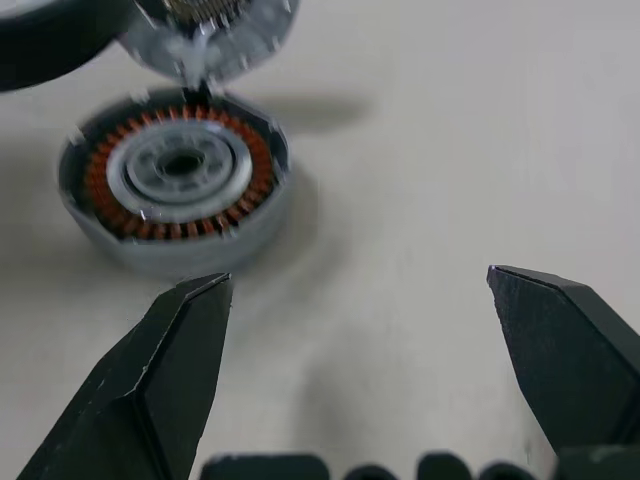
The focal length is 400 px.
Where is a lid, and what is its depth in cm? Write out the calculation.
Pixel: (198, 42)
Endpoints: (122, 44), (281, 44)
Size in the image = 281 - 122 = 159 px
Physical size ≈ 7.1 cm
Distance = focal length · physical size / size in the image = 400 · 7.1 / 159 = 17.9 cm
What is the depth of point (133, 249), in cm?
14.6
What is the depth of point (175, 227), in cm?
15.0
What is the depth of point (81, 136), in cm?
16.3
